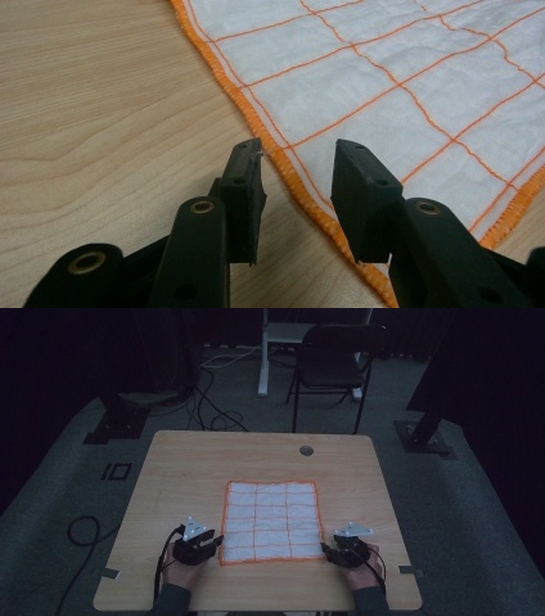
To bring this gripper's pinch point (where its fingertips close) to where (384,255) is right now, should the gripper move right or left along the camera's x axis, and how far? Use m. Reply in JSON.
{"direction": "right", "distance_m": 0.022}

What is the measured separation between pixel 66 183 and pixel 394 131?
0.16 meters

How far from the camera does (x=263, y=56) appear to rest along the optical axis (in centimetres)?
17.7

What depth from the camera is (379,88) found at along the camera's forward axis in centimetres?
17.2

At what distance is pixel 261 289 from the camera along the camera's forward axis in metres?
0.11

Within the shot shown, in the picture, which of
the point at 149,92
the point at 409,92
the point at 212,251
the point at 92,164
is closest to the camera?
the point at 212,251

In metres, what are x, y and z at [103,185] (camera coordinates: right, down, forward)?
(-0.074, 0.014, 0.121)

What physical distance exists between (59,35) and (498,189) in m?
0.26

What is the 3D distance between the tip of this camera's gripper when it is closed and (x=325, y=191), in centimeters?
2.5

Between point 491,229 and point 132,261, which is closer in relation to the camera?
point 132,261

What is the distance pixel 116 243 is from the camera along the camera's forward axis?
10.9cm

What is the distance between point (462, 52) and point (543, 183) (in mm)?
105

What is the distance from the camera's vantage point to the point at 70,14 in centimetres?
18.1

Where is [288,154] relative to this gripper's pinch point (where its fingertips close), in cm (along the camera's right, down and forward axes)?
(-0.2, -0.7, 2.6)

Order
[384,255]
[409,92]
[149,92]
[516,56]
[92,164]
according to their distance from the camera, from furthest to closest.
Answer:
[516,56] → [409,92] → [149,92] → [92,164] → [384,255]

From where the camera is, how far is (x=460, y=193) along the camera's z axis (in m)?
0.14

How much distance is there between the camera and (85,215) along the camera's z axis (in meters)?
0.11

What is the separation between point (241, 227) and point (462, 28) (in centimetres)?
24.4

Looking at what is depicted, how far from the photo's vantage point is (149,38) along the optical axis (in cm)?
17.6

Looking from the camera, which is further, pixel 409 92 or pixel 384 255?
pixel 409 92

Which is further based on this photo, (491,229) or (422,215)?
(491,229)

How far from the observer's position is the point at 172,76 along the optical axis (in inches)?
6.32

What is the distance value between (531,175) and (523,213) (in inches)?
1.08

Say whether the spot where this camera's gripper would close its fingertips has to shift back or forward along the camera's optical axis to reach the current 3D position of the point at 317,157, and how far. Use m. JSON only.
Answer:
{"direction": "forward", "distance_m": 0.027}

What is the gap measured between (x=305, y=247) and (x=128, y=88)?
12.4 cm

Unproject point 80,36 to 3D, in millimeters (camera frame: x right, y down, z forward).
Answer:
(-118, -73, 170)

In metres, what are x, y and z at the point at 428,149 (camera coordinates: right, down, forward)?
(0.084, -0.003, 0.150)
